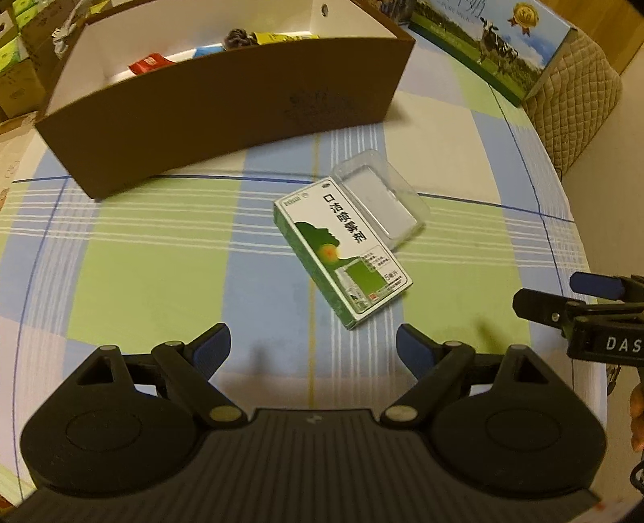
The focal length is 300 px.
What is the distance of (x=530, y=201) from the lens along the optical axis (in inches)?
12.42

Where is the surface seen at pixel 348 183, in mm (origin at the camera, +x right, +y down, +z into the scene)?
(36, -75, 287)

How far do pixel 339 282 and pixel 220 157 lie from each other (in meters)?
0.181

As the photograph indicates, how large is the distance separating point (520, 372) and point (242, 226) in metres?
0.237

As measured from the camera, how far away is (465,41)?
388mm

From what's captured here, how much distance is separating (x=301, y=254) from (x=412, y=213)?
0.122 meters

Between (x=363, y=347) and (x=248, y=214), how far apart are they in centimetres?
15.3

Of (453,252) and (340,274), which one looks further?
(453,252)

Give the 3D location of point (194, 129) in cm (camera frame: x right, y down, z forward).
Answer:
(-10.5, -11.8, 23.9)

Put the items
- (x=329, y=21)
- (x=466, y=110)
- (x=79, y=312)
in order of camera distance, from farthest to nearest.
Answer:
(x=466, y=110) > (x=329, y=21) > (x=79, y=312)

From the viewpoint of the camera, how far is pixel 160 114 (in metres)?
0.206

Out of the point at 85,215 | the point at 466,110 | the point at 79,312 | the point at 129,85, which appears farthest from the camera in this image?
the point at 466,110

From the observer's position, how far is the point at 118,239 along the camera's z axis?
0.810ft

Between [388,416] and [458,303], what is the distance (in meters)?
0.227

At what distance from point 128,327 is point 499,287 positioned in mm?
351

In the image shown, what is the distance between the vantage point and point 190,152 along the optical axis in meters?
0.264

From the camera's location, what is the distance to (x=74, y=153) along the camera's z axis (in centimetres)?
19.0

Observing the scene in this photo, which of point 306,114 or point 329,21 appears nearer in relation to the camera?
point 306,114

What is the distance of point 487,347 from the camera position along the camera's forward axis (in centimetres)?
23.9

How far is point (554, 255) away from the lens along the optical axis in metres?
0.290

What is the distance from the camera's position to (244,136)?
0.899 feet

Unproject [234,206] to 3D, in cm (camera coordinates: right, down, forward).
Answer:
(-7.0, -4.9, 27.0)

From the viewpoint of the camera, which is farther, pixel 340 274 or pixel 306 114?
pixel 306 114
